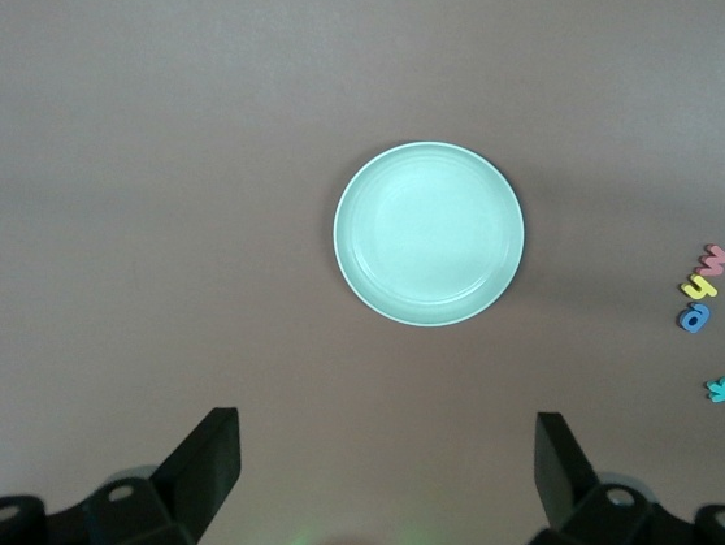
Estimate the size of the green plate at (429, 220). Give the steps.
Physical size ~ 19.9 cm
Opposite edges: (334, 234), (522, 234)
Size in pixels = 522 - 334 = 188 px
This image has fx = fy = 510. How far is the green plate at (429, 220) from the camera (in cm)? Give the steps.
Depth = focal length * physical size / size in pixels = 510 * 19.9 / 188 = 54.0 cm
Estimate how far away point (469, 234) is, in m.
0.550
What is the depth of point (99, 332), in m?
0.594
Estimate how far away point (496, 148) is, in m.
0.528
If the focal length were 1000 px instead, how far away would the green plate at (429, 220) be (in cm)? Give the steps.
Depth = focal length * physical size / size in pixels = 1000 * 19.9 / 188 = 105.9 cm
